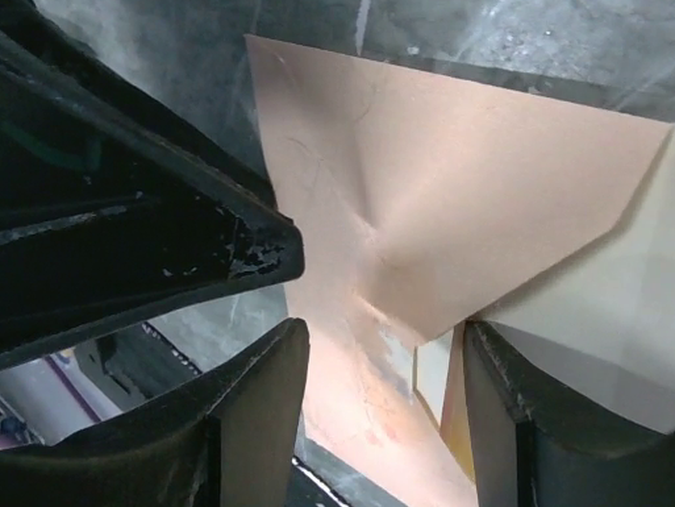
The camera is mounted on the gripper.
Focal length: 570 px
- measured depth of the point at (346, 336): 18.6 centimeters
- camera-nearest of the point at (417, 45) and the point at (651, 24): the point at (651, 24)
- the point at (659, 427) vs the point at (120, 94) nearer camera: the point at (659, 427)
- the point at (305, 124) range from camera: 15.5 centimeters
- depth reading for the point at (198, 58): 17.6 centimeters
